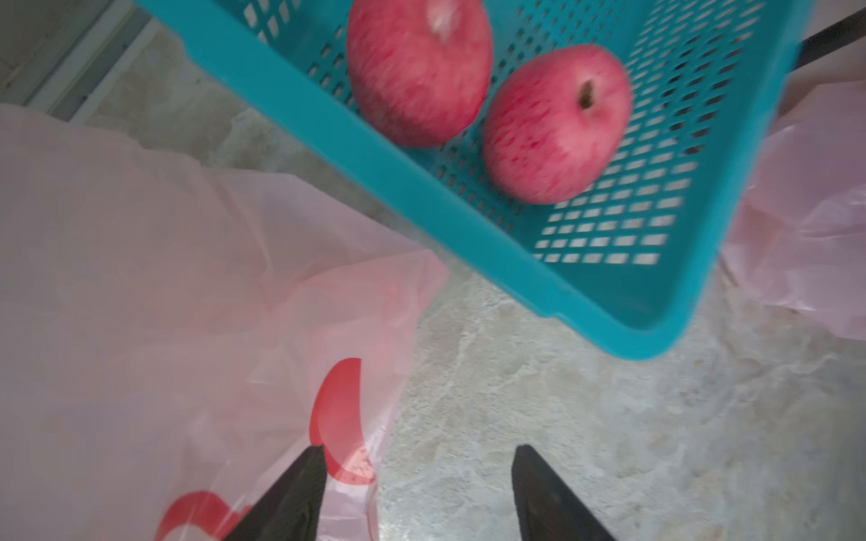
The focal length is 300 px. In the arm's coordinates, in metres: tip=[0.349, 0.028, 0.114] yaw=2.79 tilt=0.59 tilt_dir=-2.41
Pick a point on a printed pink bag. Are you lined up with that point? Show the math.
Printed pink bag: at (140, 280)
Where the gripper would land: (375, 374)
Gap right in the image ≈ -0.124 m
Gap up in the image ≈ 0.056 m
Image right, in the arm's axes = (cos(yaw), sin(yaw)) = (cos(2.79), sin(2.79)) = (-0.939, 0.344)
Image up, in the arm's axes = (-sin(yaw), cos(yaw)) = (-0.344, -0.939)
Move = gap right · image right + gap up · image up = -0.124 · (-0.939, 0.344) + 0.056 · (-0.344, -0.939) = (0.097, -0.095) m
Goal = tip + move = (0.349, 0.028) + (0.097, -0.095) = (0.446, -0.067) m
Distance to move = √(0.097² + (-0.095)²) = 0.136 m
Lined up (within 0.02 m)? 0.136 ≥ 0.02, so no
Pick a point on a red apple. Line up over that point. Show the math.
Red apple: at (420, 71)
Where the gripper would land: (375, 374)
Gap right in the image ≈ 0.011 m
Gap up in the image ≈ 0.142 m
Image right, in the arm's axes = (cos(yaw), sin(yaw)) = (cos(2.79), sin(2.79)) = (-0.939, 0.344)
Image up, in the arm's axes = (-sin(yaw), cos(yaw)) = (-0.344, -0.939)
Move = gap right · image right + gap up · image up = 0.011 · (-0.939, 0.344) + 0.142 · (-0.344, -0.939) = (-0.059, -0.130) m
Goal = tip + move = (0.349, 0.028) + (-0.059, -0.130) = (0.290, -0.102) m
Distance to move = √((-0.059)² + (-0.130)²) = 0.143 m
Lined up before the move (within 0.02 m)? 0.143 ≥ 0.02, so no
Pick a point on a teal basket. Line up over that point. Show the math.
Teal basket: at (375, 154)
Where the gripper would land: (375, 374)
Gap right in the image ≈ -0.014 m
Gap up in the image ≈ 0.088 m
Image right, in the arm's axes = (cos(yaw), sin(yaw)) = (cos(2.79), sin(2.79)) = (-0.939, 0.344)
Image up, in the arm's axes = (-sin(yaw), cos(yaw)) = (-0.344, -0.939)
Move = gap right · image right + gap up · image up = -0.014 · (-0.939, 0.344) + 0.088 · (-0.344, -0.939) = (-0.017, -0.087) m
Goal = tip + move = (0.349, 0.028) + (-0.017, -0.087) = (0.332, -0.059) m
Distance to move = √((-0.017)² + (-0.087)²) = 0.089 m
Lined up before the move (within 0.02 m)? 0.089 ≥ 0.02, so no
